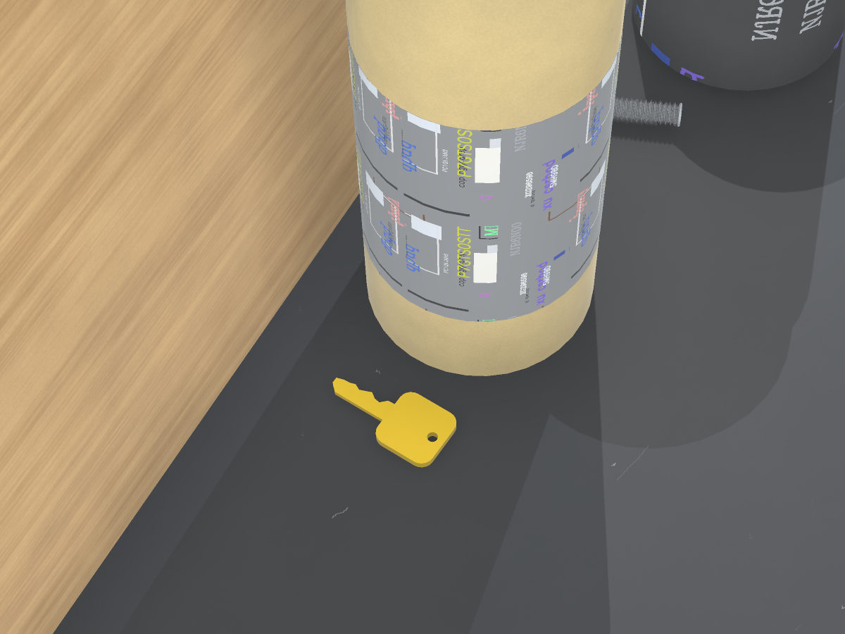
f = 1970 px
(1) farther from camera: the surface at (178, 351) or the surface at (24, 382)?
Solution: surface at (178, 351)
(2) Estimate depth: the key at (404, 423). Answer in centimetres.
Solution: 72.7
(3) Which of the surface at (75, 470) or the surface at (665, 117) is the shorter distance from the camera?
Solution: surface at (75, 470)
